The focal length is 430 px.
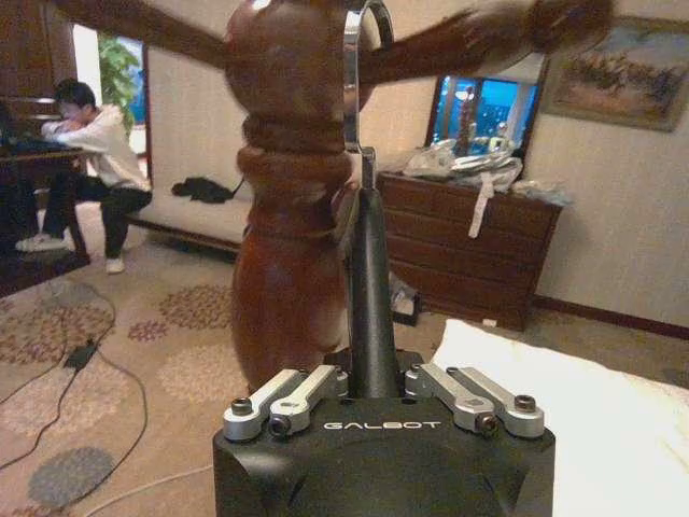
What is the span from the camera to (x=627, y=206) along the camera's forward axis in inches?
117.31

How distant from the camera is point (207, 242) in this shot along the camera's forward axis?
309.0 centimetres

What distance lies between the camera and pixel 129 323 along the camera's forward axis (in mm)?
2389

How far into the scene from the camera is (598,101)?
9.231 feet

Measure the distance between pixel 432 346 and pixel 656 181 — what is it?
1.947 meters

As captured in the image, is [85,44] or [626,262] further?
[85,44]

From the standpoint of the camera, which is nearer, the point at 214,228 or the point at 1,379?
the point at 1,379

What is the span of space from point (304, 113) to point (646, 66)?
3337 millimetres

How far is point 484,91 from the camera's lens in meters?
2.945

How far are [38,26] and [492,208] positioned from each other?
13.009 feet

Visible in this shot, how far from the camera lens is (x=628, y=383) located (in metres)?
1.321

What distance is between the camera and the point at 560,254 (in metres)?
3.208

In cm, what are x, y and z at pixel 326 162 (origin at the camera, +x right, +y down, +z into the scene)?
(-1.1, -6.0, 25.0)

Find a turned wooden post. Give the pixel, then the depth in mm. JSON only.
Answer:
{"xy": [285, 215], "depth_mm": 260}

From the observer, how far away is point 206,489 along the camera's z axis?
148.9 cm

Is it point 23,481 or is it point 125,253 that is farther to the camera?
point 125,253

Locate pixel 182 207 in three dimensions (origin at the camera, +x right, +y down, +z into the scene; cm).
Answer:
(-123.0, -42.1, 318.2)

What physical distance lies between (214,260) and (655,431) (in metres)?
2.955
